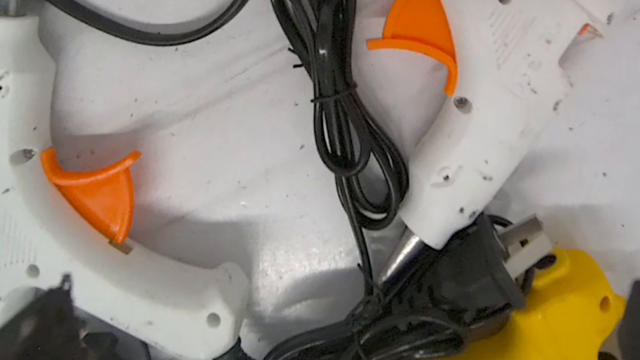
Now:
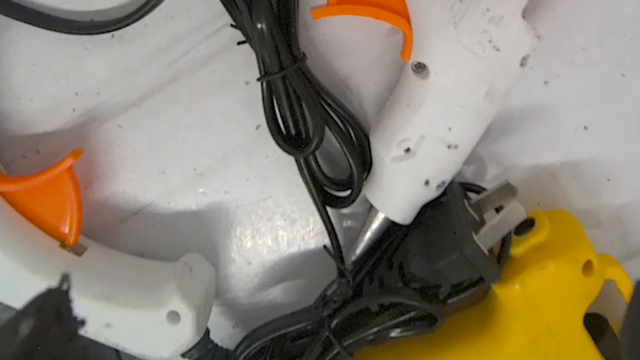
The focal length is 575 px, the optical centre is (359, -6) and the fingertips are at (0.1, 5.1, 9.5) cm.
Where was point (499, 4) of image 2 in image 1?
[539, 51]
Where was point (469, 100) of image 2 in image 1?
[506, 137]
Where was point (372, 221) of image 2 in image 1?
[406, 243]
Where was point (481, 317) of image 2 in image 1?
[500, 346]
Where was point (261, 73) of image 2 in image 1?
[315, 95]
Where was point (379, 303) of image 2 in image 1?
[408, 322]
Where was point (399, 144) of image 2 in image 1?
[439, 171]
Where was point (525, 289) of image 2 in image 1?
[546, 319]
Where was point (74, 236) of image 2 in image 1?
[123, 235]
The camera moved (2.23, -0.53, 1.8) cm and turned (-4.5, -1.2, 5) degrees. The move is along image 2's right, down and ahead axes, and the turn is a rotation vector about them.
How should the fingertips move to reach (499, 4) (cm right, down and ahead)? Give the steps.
Same point in image 1: (539, 51)
Lens distortion: small
Without the rotation = (539, 51) rotated by (4.5, 1.2, -5) degrees = (554, -11)
Shift in x = 554 - 499 = 55 px
Pixels from centre = 554 - 359 = 195 px
Depth = (focal length · move right - pixels from centre · move ahead) / shift = (575 · 2.23 - 195 · 1.8) / 55 = (1282.25 - 351) / 55 = 931.25 / 55 = 16.9 cm
Right of the camera = (x - centre x) · depth / focal length = (499 - 359) · 16.9 / 575 = 4.1 cm
Down from the camera = (y - centre y) · depth / focal length = (4 - (-6)) · 16.9 / 575 = 0.3 cm
From the fingertips = (right, down, depth) - fingertips = (4.1, 0.3, 16.9) - (0.1, 5.1, 9.5) = (4.0, -4.8, 7.4) cm
If I closed now, would that point be between the fingertips? no
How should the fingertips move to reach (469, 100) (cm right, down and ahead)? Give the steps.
Same point in image 1: (506, 137)
Lens distortion: small
Without the rotation = (506, 137) rotated by (4.5, 1.2, -5) degrees = (526, 77)
Shift in x = 526 - 469 = 57 px
Pixels from centre = 526 - 359 = 167 px
Depth = (focal length · move right - pixels from centre · move ahead) / shift = (575 · 2.23 - 167 · 1.8) / 57 = (1282.25 - 300.6) / 57 = 981.65 / 57 = 17.2 cm
Right of the camera ≈ 3.3 cm
Down from the camera ≈ 3.0 cm
From the fingertips = (right, down, depth) - fingertips = (3.3, 3.0, 17.2) - (0.1, 5.1, 9.5) = (3.2, -2.1, 7.7) cm
If I closed now, would that point be between the fingertips? no
